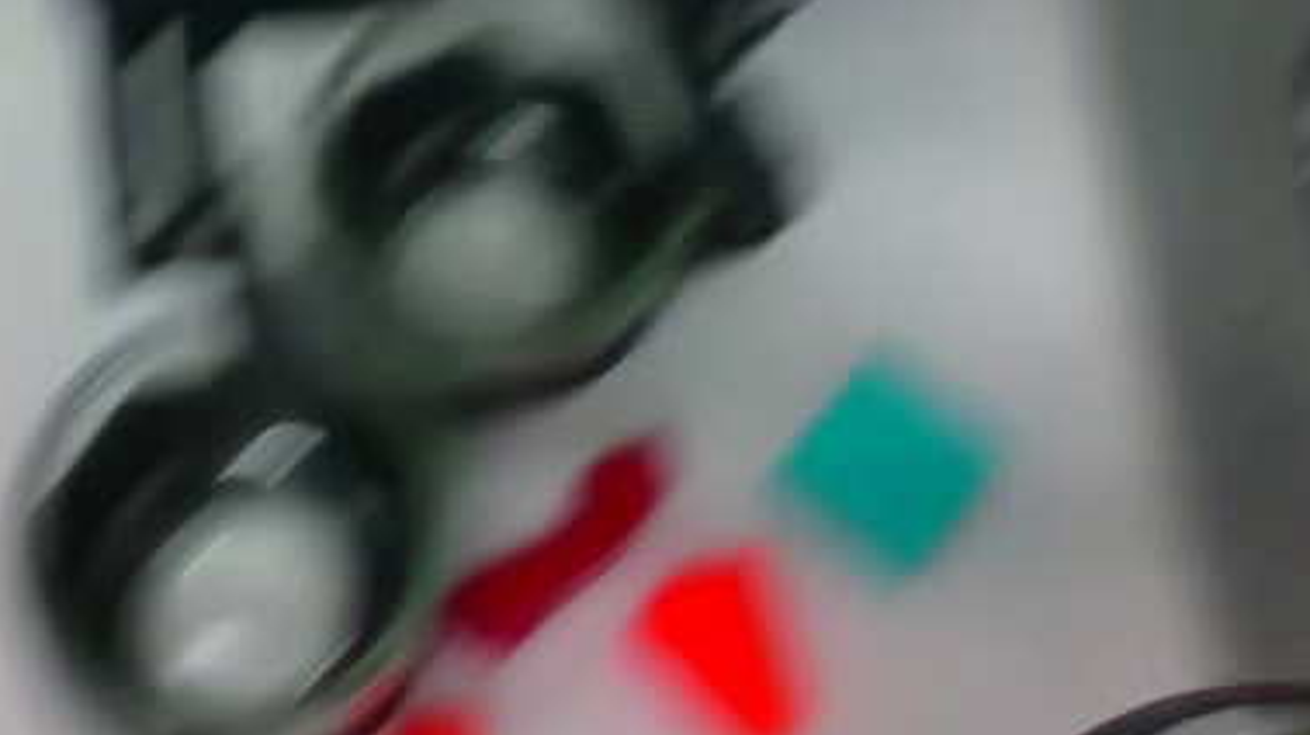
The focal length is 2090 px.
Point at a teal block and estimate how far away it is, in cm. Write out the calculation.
Pixel: (895, 466)
Endpoints: (838, 533), (945, 396)
Apparent span = √((945 − 838)² + (533 − 396)²) = 174 px
True span ≈ 3.6 cm
Depth = focal length × true span / apparent span = 2090 × 3.6 / 174 = 43.2 cm
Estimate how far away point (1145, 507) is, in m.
0.411
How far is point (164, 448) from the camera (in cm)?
38.5
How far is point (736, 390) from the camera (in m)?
0.422
